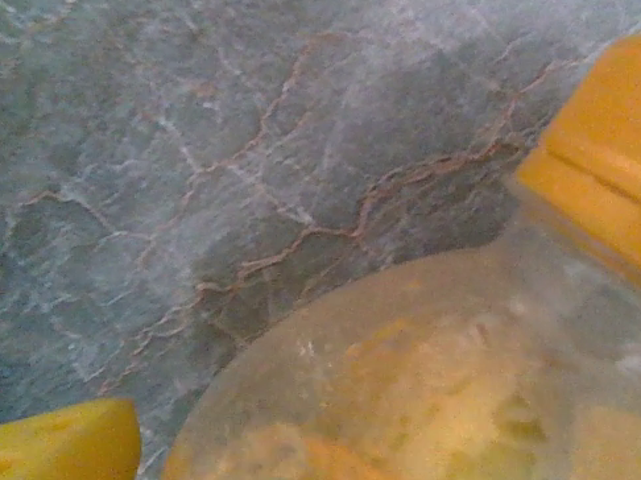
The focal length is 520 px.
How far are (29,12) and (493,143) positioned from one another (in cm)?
8.7

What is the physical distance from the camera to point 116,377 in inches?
4.47

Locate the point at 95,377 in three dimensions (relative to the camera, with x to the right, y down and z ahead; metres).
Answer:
(-0.048, 0.030, 0.115)

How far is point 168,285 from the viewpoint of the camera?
0.104 m

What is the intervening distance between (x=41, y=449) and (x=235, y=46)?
6.8 cm

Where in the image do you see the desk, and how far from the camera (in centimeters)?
(193,116), 9.4 centimeters

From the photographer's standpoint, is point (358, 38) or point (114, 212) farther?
point (114, 212)

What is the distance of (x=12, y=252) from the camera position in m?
0.112

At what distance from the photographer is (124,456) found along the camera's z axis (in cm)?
9.2

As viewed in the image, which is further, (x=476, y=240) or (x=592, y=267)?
(x=476, y=240)

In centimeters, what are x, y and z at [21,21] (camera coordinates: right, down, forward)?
(-5.5, -4.1, 9.8)

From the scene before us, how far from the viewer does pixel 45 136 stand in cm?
10.3

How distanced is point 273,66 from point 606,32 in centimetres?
5.2

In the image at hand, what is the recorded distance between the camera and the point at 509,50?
0.077 metres

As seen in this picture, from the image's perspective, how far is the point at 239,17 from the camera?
87 mm

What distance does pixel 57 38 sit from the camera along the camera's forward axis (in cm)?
9.7

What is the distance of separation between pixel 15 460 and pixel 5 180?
0.197 ft

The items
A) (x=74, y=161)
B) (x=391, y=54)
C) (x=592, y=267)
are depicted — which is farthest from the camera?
(x=74, y=161)

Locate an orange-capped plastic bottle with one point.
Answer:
(457,405)
